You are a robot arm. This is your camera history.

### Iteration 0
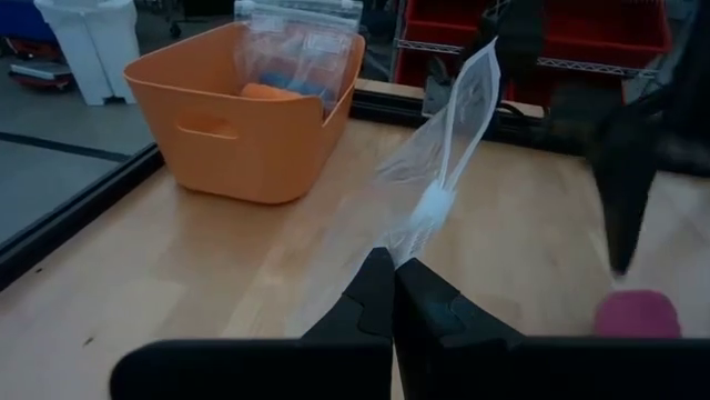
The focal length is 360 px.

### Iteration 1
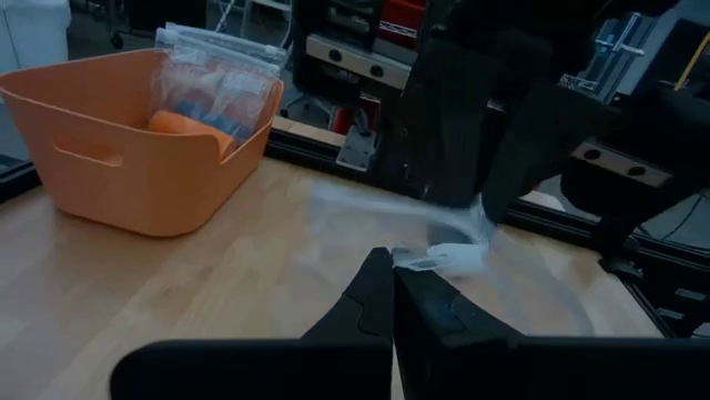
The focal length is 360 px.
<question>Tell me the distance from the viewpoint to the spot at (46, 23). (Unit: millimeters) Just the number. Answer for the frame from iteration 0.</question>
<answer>2067</answer>
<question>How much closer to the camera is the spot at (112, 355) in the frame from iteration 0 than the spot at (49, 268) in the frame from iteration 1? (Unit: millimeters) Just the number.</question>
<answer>59</answer>
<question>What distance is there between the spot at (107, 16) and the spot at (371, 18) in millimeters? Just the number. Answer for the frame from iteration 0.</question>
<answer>1748</answer>
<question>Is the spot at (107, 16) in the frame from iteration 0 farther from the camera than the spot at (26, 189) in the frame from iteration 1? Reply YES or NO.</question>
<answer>YES</answer>
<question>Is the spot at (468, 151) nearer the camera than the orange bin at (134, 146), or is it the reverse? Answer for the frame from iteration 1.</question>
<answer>spot at (468, 151)</answer>
